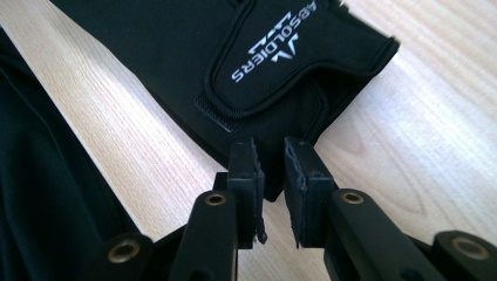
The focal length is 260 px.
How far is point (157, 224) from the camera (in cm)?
13.8
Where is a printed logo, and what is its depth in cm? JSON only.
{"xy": [274, 47], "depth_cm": 10.9}
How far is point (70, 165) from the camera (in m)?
0.181
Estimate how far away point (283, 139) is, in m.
0.096
